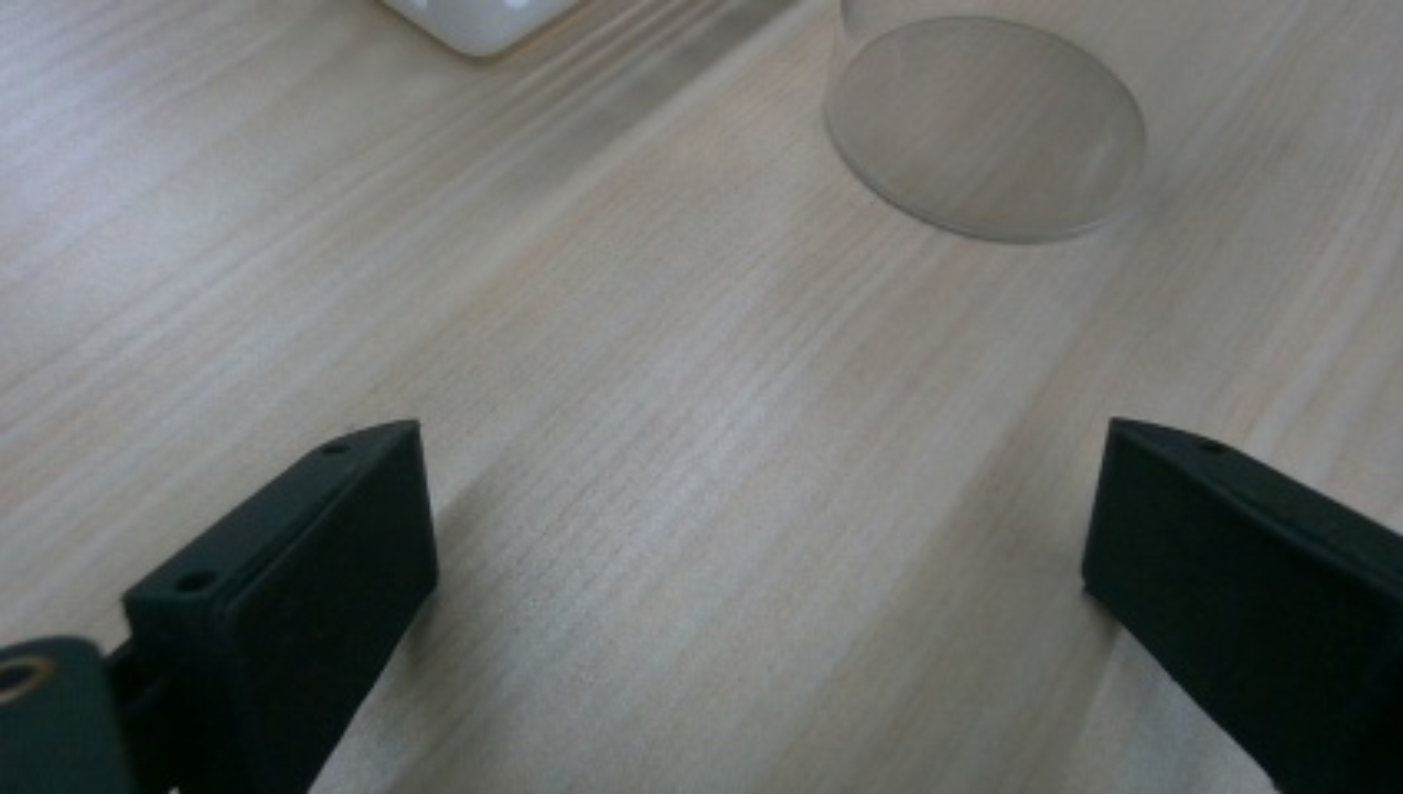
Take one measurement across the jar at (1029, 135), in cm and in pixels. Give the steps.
True size ≈ 6.2 cm
Endpoints: (826, 95), (1144, 158)
Apparent size = √((1144 − 826)² + (158 − 95)²) = 324 px
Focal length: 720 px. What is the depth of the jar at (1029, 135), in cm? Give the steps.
Depth = focal length × true size / apparent size = 720 × 6.2 / 324 = 13.8 cm
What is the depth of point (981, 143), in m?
0.137
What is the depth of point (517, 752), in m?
0.088
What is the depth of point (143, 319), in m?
0.117
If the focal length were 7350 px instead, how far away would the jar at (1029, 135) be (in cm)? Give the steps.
Depth = focal length × true size / apparent size = 7350 × 6.2 / 324 = 140.6 cm
